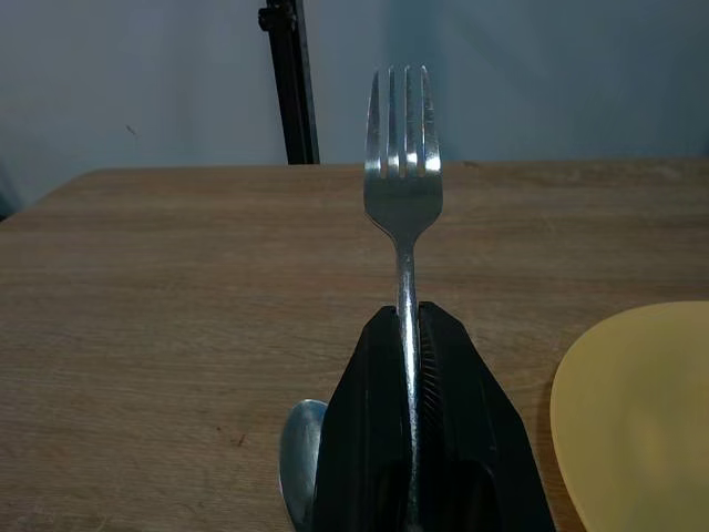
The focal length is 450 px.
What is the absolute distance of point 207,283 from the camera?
1.069 feet

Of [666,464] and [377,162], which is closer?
[377,162]

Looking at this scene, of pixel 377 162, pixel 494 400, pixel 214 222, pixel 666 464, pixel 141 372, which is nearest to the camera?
pixel 494 400

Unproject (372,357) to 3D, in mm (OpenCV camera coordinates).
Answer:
(3, 18, 82)

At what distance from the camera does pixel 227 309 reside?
0.977 feet

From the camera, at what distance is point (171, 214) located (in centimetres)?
42.6

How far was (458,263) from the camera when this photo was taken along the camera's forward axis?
326mm

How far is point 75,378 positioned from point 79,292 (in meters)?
0.095

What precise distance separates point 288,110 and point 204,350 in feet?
2.219

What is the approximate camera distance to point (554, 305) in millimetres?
280

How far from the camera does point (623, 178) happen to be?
0.438 m

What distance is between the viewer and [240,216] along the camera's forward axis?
1.352ft

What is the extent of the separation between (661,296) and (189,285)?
316mm

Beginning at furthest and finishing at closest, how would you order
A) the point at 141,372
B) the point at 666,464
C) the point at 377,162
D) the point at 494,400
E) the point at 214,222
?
the point at 214,222
the point at 141,372
the point at 666,464
the point at 377,162
the point at 494,400

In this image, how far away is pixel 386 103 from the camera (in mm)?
143

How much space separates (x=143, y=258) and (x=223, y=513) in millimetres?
236

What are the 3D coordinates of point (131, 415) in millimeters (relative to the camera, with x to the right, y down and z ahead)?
(-115, 79, 229)

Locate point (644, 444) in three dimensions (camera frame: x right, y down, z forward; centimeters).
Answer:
(12.2, 7.8, 18.9)

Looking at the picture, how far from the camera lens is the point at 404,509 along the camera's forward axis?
2.66 inches

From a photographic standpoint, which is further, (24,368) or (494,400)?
(24,368)

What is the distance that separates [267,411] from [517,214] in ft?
0.888

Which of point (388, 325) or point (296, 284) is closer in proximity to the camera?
point (388, 325)

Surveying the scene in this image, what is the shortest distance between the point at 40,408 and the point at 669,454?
0.989ft
